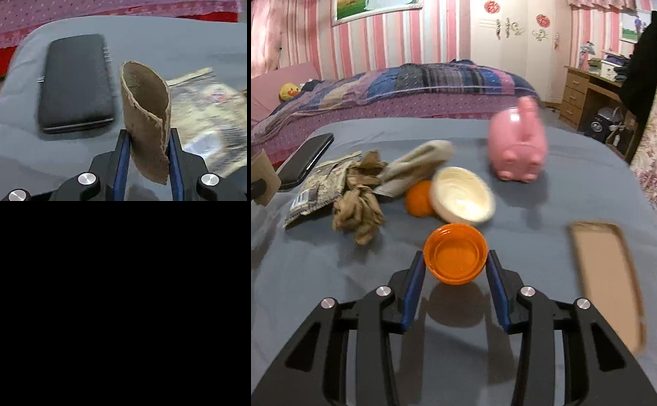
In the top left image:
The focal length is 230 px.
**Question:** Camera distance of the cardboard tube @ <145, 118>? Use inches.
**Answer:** around 3.9 in

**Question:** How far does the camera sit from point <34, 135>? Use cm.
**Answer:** around 20.9 cm

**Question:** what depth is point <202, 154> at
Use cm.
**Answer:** around 16.2 cm

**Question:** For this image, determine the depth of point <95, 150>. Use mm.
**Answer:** around 196 mm

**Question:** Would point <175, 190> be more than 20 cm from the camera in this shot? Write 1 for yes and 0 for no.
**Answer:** 0

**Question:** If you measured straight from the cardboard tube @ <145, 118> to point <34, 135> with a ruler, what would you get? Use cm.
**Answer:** around 14.8 cm

